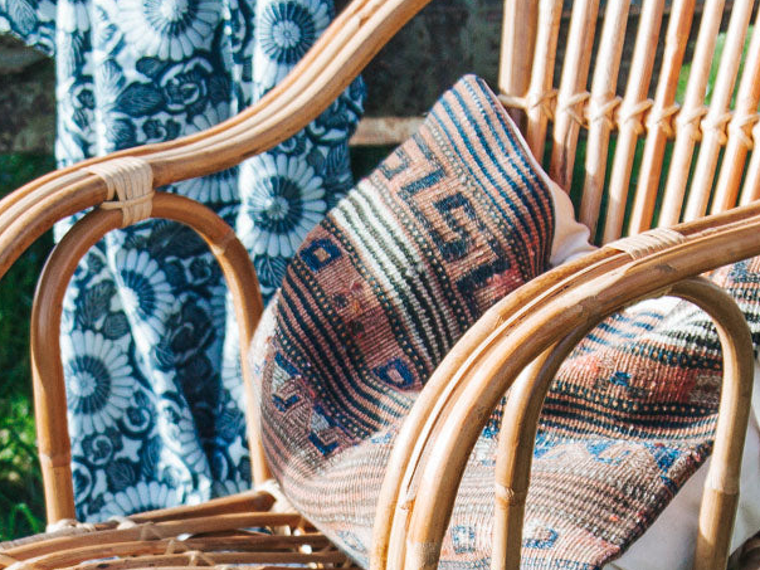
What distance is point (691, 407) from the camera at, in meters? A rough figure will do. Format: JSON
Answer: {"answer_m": 1.74}
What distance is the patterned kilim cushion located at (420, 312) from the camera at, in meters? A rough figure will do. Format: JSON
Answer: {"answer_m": 1.88}
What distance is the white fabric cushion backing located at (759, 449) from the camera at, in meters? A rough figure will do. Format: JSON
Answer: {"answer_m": 1.67}
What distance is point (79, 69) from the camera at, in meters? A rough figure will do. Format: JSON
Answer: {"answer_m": 2.26}
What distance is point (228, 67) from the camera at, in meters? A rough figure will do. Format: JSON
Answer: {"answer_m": 2.26}
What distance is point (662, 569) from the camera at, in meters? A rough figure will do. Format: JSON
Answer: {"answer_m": 1.62}
